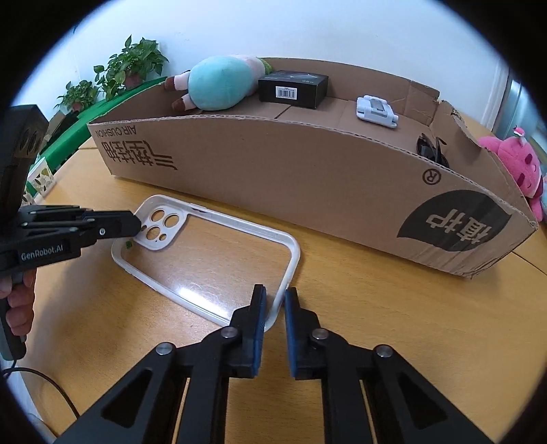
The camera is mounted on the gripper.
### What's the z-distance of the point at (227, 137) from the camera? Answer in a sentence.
The point at (227, 137) sits 0.108 m from the camera.

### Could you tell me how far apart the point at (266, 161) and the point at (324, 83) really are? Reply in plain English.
Straight-line distance, the point at (266, 161) to the point at (324, 83): 0.314 m.

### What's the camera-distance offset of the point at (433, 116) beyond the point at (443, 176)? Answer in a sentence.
From the viewpoint, the point at (433, 116) is farther than the point at (443, 176) by approximately 0.196 m.

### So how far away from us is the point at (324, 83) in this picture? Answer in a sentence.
Measured from the camera, the point at (324, 83) is 0.300 m away.

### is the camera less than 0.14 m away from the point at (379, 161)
yes

